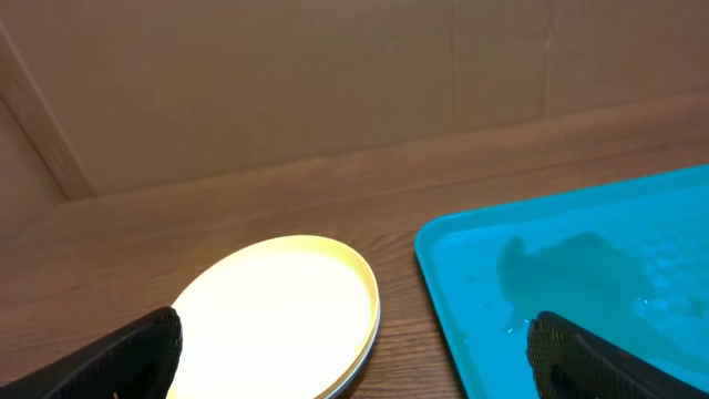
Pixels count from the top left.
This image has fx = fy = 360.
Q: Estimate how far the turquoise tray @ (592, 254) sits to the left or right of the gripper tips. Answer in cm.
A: right by 21.1 cm
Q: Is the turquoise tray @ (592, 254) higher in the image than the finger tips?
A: yes
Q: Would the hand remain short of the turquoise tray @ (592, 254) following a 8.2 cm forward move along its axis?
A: yes
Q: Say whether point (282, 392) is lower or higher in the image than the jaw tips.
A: lower
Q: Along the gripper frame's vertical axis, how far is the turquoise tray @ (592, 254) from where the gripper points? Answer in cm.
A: down by 11.2 cm
